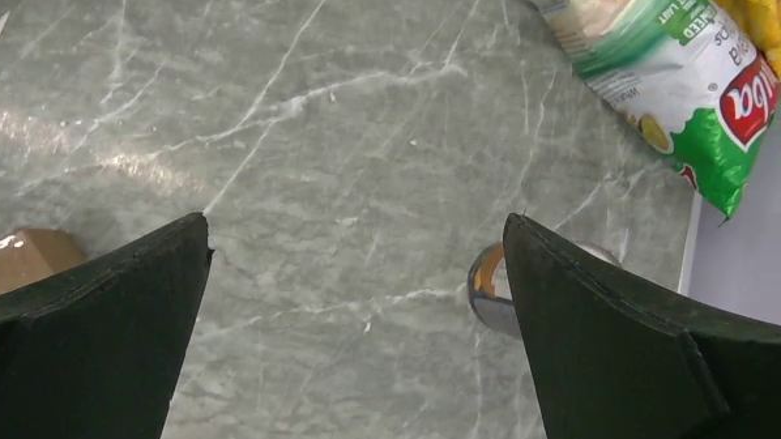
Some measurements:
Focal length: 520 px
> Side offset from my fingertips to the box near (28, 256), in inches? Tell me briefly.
Probably 8.2 inches left.
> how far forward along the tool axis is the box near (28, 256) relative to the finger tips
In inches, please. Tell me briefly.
2.9 inches ahead.
